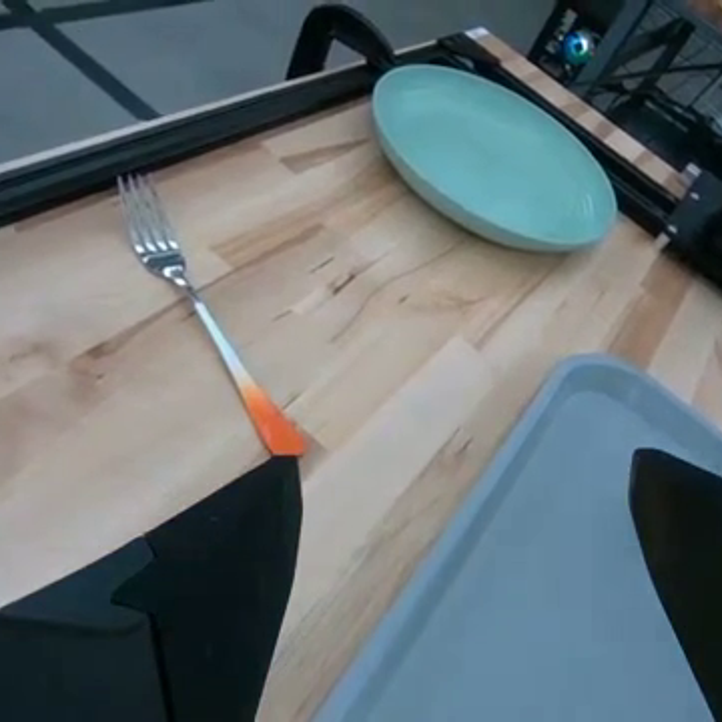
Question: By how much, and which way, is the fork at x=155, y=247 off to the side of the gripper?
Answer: 16.7 centimeters left

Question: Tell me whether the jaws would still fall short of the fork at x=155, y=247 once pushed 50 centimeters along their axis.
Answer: nope

